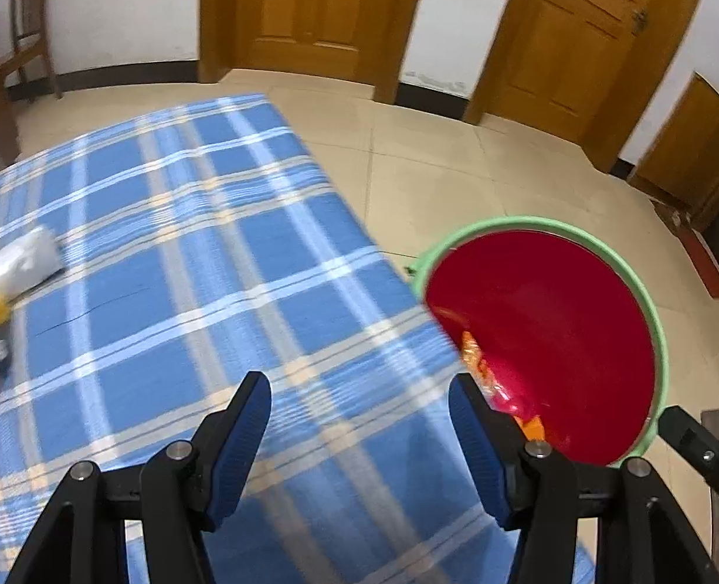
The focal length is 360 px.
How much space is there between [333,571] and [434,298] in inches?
10.39

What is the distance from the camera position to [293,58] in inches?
60.99

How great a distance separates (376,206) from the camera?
109.6cm

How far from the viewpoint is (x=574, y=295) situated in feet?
1.082

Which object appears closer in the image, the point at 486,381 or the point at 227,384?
the point at 227,384

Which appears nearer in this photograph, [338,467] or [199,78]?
[338,467]

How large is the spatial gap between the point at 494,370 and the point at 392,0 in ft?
5.462

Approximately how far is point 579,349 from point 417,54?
4.914 feet

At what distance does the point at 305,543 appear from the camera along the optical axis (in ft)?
0.397

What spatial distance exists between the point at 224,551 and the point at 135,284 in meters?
0.147

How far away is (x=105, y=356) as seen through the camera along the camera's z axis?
0.150 meters

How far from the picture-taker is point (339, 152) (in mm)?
1237

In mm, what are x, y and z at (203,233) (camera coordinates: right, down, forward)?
(-96, -36, 206)

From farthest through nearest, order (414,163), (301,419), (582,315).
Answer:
1. (414,163)
2. (582,315)
3. (301,419)

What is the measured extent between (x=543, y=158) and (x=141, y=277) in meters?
1.862

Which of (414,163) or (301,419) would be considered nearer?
(301,419)

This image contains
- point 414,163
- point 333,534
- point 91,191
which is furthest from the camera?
point 414,163

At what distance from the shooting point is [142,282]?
0.585ft

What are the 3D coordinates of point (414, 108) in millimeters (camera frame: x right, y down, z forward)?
(262, -883, 1561)

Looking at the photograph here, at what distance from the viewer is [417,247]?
1019 millimetres

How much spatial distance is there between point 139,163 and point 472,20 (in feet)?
5.101

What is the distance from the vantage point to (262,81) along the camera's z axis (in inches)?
59.66

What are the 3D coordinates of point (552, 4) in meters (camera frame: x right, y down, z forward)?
(0.945, -1.410, 1.155)
